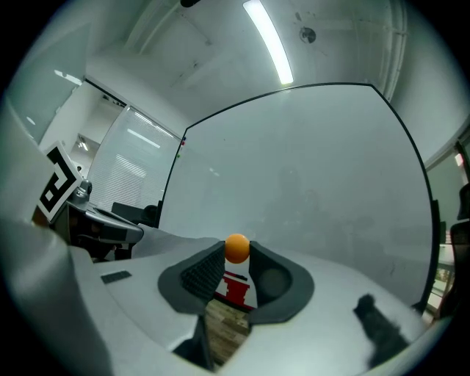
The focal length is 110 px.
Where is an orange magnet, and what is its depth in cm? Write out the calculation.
Location: (236, 247)
Opposite edges: (237, 233), (237, 264)
Size in the image = 264 - 233 = 31 px
Actual size ≈ 2.7 cm
Depth = focal length × actual size / size in the image = 110 × 2.7 / 31 = 9.6 cm
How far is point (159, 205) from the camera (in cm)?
59.8
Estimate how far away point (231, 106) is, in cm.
57.8
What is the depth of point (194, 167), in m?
0.540
